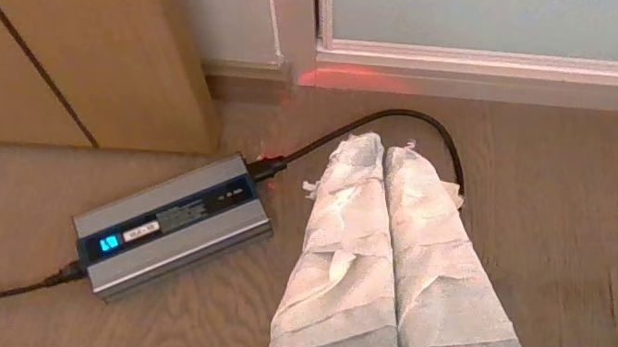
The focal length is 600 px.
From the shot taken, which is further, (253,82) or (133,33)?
(253,82)

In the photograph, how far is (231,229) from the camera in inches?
27.35

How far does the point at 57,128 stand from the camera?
0.74m

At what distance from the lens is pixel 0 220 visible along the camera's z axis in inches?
30.04

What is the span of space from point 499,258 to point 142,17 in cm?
48.3

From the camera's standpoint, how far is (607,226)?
29.00 inches

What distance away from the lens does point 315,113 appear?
0.81 metres

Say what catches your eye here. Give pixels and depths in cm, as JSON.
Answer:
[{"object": "box", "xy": [172, 223], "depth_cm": 69.7}]

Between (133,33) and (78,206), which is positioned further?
(78,206)

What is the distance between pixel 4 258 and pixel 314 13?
0.48 meters

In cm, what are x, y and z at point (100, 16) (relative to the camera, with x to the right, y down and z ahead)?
(-18.6, -14.1, 54.2)

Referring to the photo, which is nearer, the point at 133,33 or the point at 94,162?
the point at 133,33

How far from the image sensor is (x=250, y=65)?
2.568ft

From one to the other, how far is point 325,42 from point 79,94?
12.08 inches

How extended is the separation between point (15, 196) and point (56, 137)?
9.8cm

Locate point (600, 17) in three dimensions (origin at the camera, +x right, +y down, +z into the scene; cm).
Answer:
(33.5, -17.9, 68.4)

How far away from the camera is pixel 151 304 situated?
0.71 m

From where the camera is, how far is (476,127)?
79.7 centimetres
